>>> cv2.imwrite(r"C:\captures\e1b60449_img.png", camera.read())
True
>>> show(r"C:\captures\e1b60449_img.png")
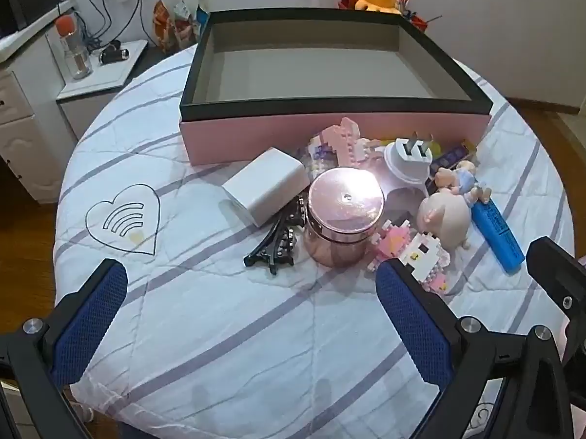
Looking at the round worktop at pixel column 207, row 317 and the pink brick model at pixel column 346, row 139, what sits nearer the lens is the round worktop.
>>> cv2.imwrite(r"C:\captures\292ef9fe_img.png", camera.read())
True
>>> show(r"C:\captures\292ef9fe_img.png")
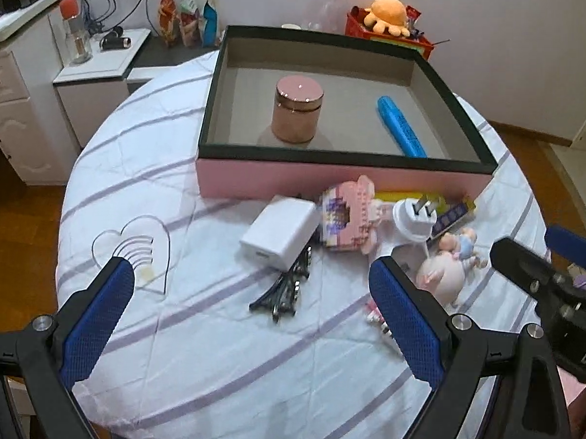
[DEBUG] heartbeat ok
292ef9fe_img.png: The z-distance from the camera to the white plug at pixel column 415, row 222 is 188 millimetres.
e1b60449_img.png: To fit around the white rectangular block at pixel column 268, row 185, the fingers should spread 52 millimetres.
